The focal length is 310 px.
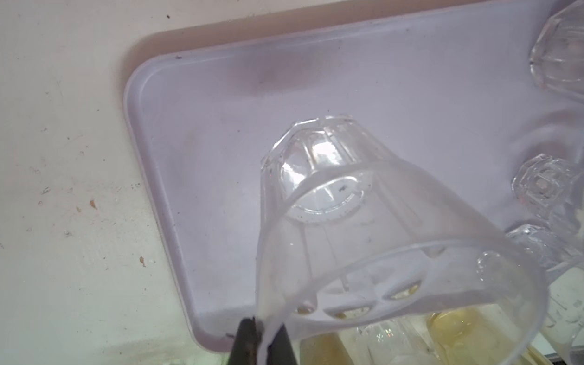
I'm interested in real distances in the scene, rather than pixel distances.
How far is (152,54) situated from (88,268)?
18.2 cm

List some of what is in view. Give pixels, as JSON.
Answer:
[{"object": "clear tumbler", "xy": [380, 274]}]

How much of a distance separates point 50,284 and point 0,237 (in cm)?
5.6

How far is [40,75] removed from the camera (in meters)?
0.187

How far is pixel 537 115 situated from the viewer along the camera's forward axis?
11.03 inches

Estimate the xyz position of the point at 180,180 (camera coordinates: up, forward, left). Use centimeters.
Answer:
(0.2, 23.7, 8.9)

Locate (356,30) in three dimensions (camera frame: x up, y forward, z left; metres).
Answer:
(0.099, 0.217, -0.043)

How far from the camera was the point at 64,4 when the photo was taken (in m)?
0.174

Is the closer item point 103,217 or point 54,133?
point 54,133

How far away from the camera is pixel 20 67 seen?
183 millimetres

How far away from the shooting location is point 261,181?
0.251 metres

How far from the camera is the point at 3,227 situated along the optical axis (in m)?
0.225

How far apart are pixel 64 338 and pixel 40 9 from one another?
27.3 cm

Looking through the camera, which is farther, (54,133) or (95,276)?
(95,276)

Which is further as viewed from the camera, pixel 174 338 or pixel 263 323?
pixel 174 338

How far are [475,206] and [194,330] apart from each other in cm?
28.4

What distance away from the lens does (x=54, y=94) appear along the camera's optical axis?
193 mm

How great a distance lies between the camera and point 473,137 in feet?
0.905
